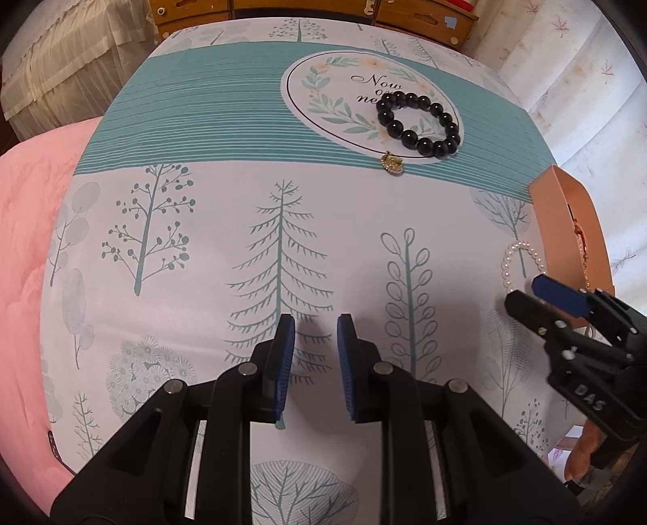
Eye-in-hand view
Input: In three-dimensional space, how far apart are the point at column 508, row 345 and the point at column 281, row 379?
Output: ~18.5 centimeters
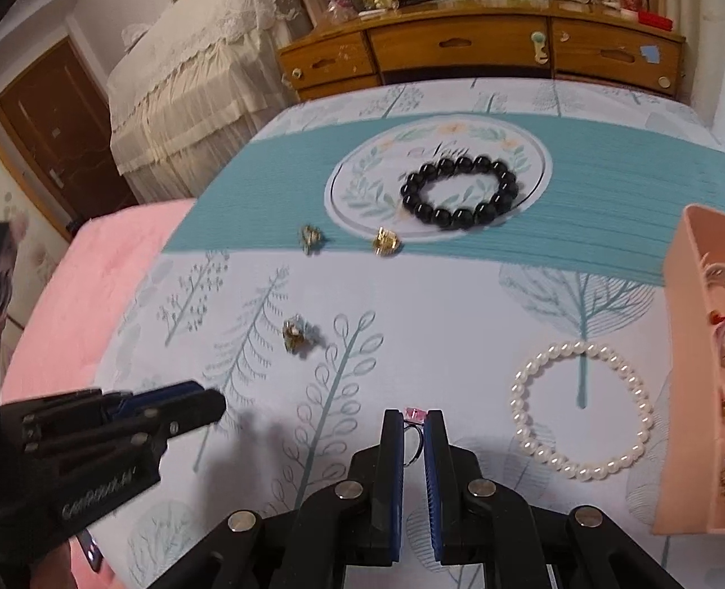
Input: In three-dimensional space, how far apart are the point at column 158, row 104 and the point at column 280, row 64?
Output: ~65.0 centimeters
